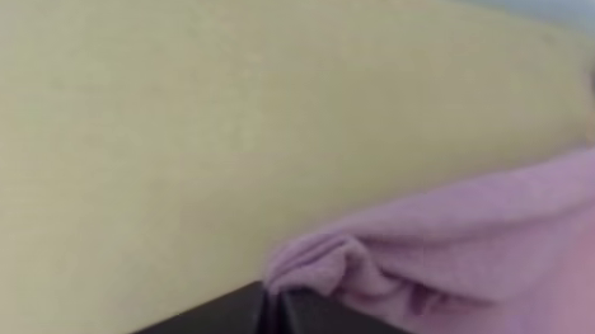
- the surface at <305, 95> depth (from camera): 35.2 centimetres
- the surface at <107, 0> depth (from camera): 34.4 centimetres
- the surface at <183, 297> depth (from camera): 25.0 centimetres
- the surface at <487, 98> depth (from camera): 42.8 centimetres
- the surface at <214, 183> depth (from camera): 29.2 centimetres
- the surface at <90, 169> depth (from camera): 27.0 centimetres
